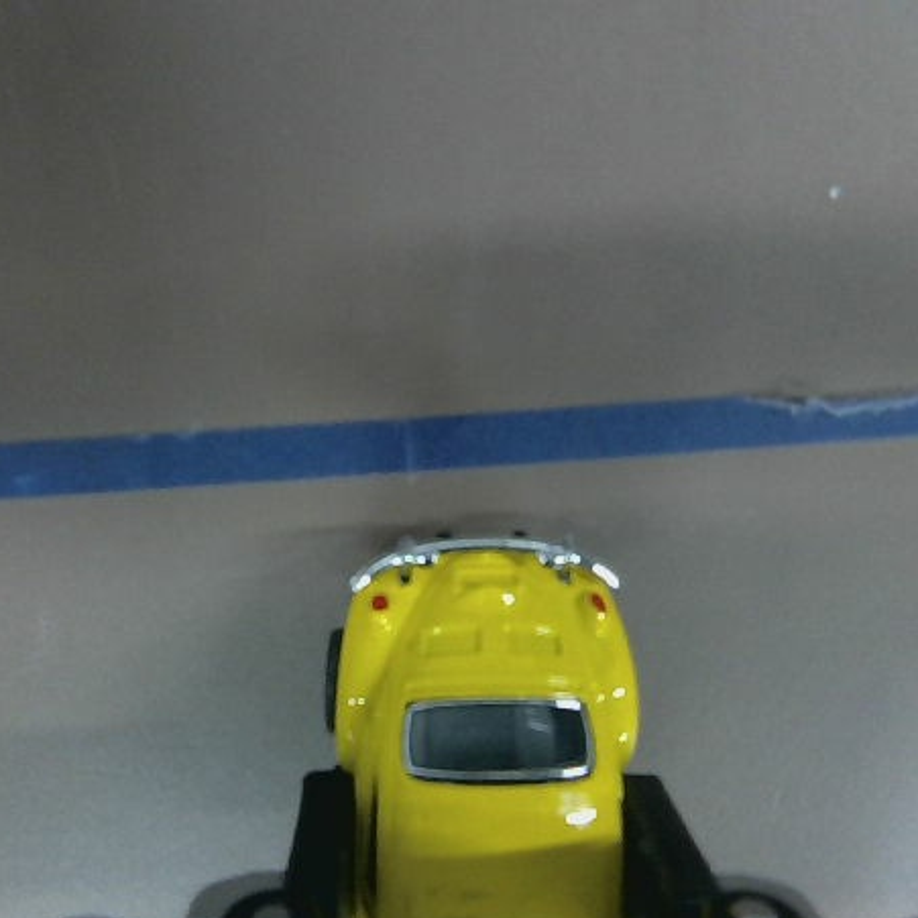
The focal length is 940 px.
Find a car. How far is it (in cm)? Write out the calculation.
Location: (485, 713)
Edge pixels: (336, 756), (629, 756)
Size in the image = 629 - 336 = 293 px
True size ≈ 4.3 cm
Distance from the camera = focal length × true size / size in the image = 940 × 4.3 / 293 = 13.8 cm
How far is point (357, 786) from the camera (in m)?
0.14
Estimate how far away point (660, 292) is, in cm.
16.3
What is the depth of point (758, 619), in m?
0.19
